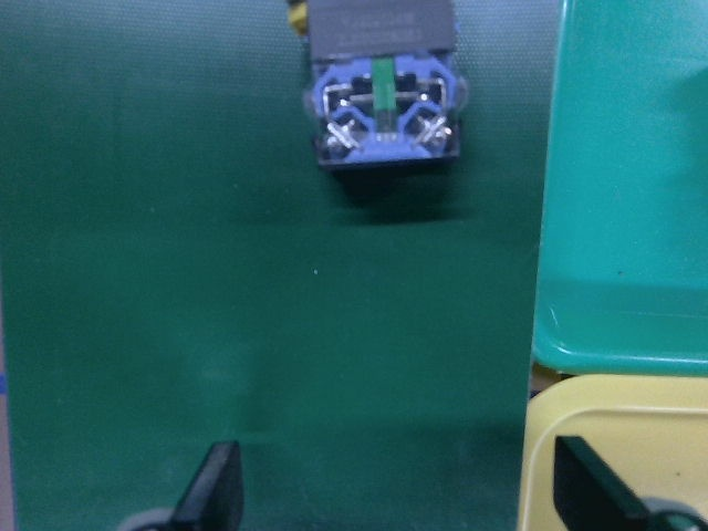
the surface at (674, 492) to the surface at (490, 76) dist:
21.0 centimetres
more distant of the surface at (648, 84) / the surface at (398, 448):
the surface at (648, 84)
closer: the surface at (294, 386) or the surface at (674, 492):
the surface at (294, 386)
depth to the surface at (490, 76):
13.8 centimetres
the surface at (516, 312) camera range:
14.6 centimetres
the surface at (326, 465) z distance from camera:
15.0 centimetres
